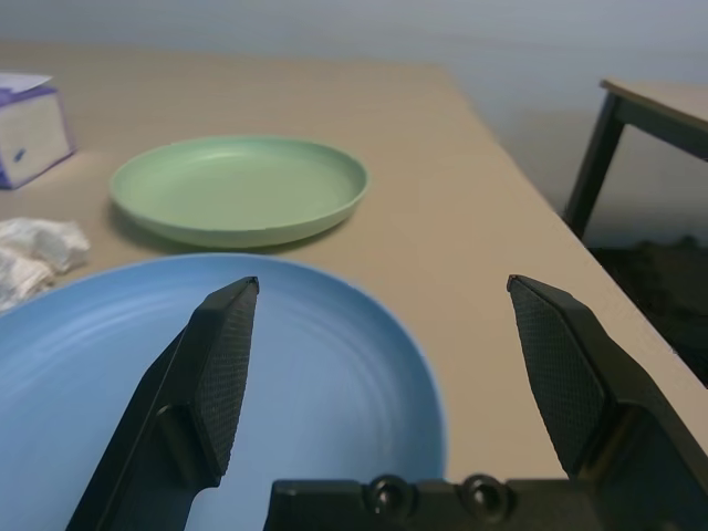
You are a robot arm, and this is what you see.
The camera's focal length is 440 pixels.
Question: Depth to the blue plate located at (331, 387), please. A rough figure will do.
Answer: about 20cm

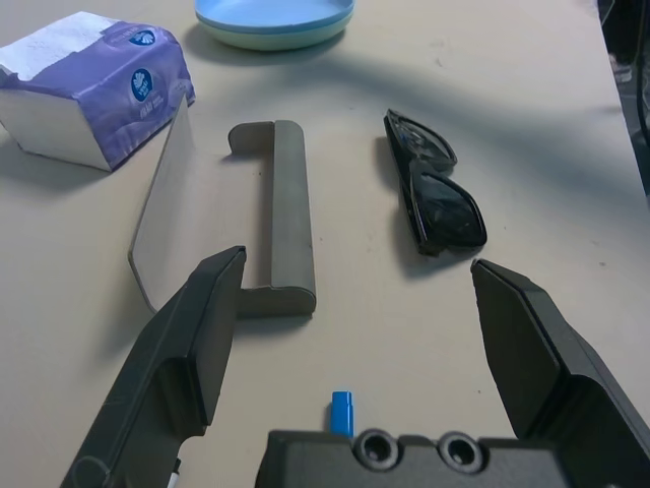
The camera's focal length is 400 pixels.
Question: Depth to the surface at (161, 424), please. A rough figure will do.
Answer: about 8cm

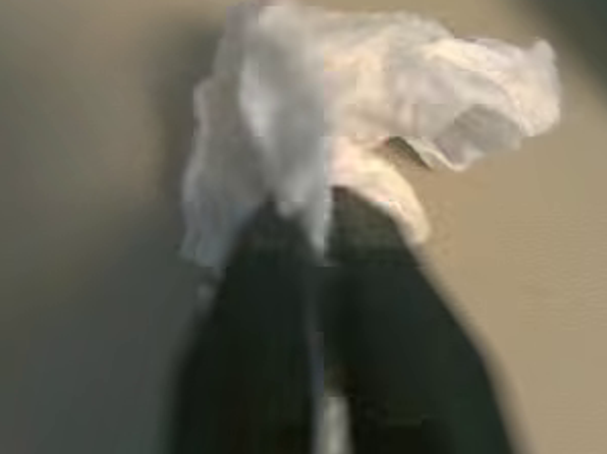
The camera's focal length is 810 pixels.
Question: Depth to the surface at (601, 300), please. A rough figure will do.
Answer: about 14cm

